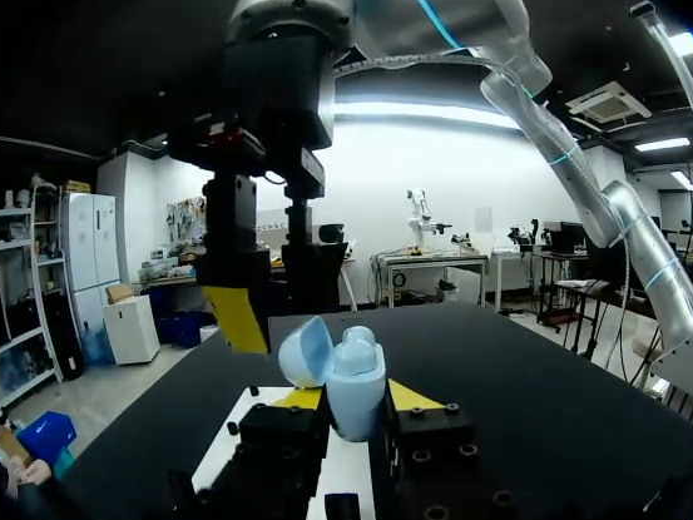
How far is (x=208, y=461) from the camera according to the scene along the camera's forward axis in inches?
6.60

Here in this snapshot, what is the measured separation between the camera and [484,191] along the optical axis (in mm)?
3030

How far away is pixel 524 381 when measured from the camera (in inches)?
10.51

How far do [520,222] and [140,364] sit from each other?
4.806 meters

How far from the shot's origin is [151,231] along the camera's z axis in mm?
3025

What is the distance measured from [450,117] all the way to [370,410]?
3.411 metres

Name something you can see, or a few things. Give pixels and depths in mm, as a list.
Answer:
- case [354, 382]: 87 mm

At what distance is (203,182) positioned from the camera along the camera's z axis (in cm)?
306.8

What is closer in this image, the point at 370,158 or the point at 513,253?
the point at 513,253

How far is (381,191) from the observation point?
3.050m

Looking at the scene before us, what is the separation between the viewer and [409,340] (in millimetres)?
469

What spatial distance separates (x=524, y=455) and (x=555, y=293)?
11.808 feet

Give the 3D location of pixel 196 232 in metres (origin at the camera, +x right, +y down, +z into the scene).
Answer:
(-1.980, -0.398, 3.080)

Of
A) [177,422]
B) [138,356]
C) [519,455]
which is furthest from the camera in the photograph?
[138,356]

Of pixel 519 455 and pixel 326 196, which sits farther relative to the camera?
pixel 326 196

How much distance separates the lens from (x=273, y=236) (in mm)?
3082

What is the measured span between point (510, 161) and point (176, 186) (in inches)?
184.21

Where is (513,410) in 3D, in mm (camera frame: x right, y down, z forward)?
(187, 166, 218)
